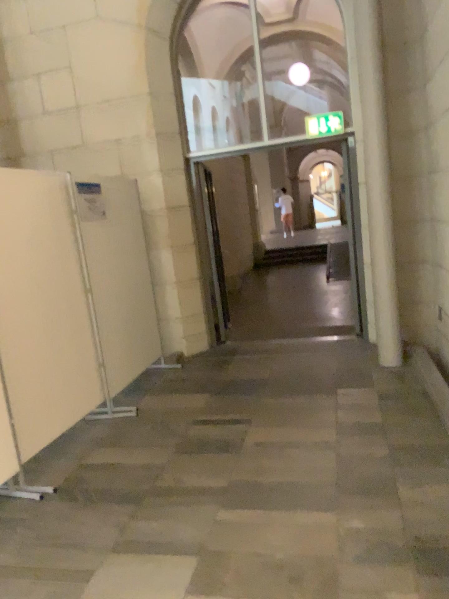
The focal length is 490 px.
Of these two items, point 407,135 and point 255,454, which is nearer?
point 255,454

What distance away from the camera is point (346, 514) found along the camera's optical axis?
92.9 inches

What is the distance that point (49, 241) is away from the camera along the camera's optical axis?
3404 mm

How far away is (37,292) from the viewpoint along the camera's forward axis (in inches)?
128

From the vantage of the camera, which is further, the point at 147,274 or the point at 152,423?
the point at 147,274

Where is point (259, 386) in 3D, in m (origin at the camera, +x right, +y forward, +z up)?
(0.30, 4.23, -0.76)

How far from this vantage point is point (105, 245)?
162 inches

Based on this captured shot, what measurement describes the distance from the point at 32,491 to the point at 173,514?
921 millimetres

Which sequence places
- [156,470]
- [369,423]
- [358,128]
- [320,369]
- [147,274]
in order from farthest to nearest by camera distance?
[147,274], [320,369], [358,128], [369,423], [156,470]

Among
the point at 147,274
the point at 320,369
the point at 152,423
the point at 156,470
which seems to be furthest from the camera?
the point at 147,274

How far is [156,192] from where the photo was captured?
500 cm

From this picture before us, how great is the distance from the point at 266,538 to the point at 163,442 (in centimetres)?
128

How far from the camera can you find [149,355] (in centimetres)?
489

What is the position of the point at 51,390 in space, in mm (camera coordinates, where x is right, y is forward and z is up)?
(-1180, 3324, -630)

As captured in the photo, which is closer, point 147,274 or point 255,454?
point 255,454

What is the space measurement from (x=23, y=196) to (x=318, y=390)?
263 cm

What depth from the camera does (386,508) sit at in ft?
7.80

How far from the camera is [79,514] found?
261cm

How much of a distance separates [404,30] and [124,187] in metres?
2.71

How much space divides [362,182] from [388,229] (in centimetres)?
46

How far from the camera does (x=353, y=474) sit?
106 inches

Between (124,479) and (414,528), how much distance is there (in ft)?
5.31

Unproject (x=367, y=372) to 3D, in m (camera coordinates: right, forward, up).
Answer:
(1.24, 4.28, -0.65)
